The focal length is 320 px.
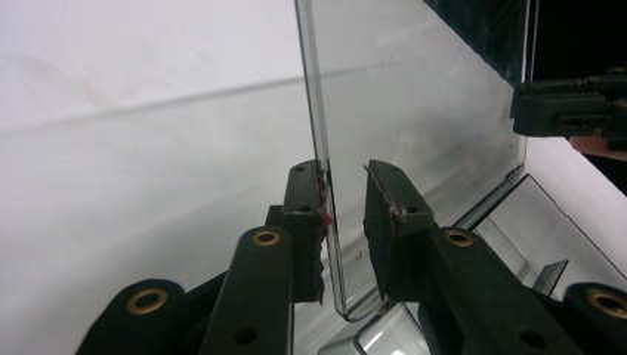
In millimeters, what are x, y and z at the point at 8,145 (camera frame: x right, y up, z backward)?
(-133, 14, -139)

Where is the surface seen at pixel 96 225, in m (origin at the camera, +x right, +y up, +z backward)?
(-0.093, -0.020, -0.136)

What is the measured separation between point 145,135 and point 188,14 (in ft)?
0.388

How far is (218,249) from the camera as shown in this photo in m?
0.151

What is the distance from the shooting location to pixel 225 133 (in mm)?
189

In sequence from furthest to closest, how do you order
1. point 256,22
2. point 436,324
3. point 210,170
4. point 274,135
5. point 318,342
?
point 256,22, point 274,135, point 210,170, point 318,342, point 436,324

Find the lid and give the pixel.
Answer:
(414, 111)

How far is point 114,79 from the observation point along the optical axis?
0.588 feet

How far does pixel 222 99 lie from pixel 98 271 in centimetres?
11.8

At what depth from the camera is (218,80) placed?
0.210m

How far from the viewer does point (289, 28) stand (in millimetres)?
276

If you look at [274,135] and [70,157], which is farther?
[274,135]

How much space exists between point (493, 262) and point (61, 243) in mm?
152

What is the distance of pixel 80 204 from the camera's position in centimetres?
13.8

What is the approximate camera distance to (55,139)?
0.488 feet

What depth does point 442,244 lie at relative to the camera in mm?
69

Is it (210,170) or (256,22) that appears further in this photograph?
(256,22)

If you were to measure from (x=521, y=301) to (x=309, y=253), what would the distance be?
0.141 ft
